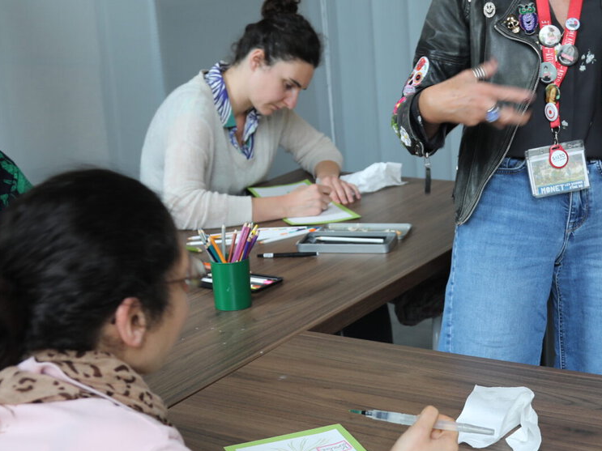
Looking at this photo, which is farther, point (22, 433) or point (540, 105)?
point (540, 105)

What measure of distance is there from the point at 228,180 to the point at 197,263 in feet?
2.51

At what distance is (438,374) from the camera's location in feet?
5.72

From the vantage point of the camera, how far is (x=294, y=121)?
3275 millimetres

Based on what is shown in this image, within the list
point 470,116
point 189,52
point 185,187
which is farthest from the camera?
point 189,52

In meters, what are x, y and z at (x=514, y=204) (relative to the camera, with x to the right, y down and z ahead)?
(0.38, -0.04, 1.95)

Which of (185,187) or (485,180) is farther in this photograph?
(185,187)

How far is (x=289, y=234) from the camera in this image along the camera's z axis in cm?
269

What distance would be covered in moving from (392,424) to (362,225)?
3.52 ft

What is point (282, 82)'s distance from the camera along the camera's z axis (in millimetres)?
2957

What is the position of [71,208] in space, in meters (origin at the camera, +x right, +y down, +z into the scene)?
(-0.22, -0.02, 1.09)

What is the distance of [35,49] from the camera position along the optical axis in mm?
3813

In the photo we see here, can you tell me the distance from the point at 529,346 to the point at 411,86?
0.52 m

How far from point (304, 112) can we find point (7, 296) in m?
3.54

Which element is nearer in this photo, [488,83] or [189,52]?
[488,83]

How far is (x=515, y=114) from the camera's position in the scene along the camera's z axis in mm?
1850

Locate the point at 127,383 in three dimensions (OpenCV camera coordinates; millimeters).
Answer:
(-173, 160, 1135)

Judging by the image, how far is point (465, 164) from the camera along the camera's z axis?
2.02 m

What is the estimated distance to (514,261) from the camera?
6.41 feet

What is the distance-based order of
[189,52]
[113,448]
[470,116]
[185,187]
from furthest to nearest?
[189,52], [185,187], [470,116], [113,448]

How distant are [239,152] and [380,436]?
163cm

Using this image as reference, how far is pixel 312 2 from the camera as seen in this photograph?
454 cm

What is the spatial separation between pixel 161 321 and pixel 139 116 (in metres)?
2.93
